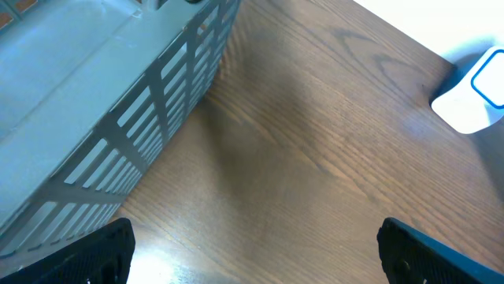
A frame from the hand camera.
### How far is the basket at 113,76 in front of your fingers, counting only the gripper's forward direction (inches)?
2 inches.

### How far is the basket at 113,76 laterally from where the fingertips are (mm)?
Left by 63 millimetres.

